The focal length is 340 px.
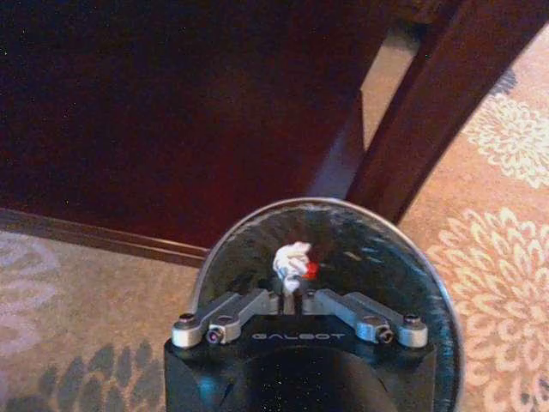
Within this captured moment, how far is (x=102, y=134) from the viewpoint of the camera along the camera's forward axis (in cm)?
55.8

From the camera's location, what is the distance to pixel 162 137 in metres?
0.573

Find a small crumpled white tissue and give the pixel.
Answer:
(292, 263)

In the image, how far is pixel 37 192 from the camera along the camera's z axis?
0.500 meters

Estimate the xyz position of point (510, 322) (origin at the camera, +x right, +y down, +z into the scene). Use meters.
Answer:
(0.409, 0.194, 0.567)

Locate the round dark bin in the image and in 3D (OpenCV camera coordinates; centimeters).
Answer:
[429,283], at (14.4, 6.8, 30.3)

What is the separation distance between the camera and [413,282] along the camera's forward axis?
31.2 cm

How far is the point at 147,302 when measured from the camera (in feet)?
1.674

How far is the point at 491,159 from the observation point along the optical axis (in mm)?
801

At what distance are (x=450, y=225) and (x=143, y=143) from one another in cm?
60.1

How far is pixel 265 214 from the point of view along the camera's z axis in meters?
0.296

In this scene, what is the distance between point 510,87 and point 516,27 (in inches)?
37.53

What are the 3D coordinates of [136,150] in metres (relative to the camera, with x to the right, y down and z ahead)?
(-0.223, -0.097, 0.557)

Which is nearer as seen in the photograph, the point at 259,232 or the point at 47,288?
the point at 259,232

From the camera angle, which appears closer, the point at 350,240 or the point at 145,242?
the point at 350,240

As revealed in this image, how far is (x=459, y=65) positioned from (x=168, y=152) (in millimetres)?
440

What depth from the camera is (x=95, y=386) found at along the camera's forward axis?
0.439 metres

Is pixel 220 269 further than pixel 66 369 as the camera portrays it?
No

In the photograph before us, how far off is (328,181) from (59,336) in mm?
477
